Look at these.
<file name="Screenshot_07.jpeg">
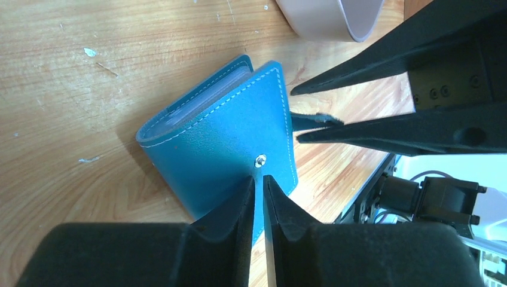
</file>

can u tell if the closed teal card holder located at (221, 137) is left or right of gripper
left
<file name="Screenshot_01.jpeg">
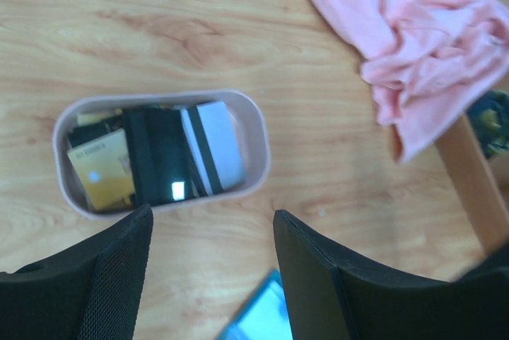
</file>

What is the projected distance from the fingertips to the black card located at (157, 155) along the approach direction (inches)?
4.1
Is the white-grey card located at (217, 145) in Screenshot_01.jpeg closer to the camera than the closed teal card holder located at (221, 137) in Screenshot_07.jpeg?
no
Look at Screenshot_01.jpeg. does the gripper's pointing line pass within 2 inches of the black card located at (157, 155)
no
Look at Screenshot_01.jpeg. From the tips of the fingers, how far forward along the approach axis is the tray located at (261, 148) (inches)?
5.3
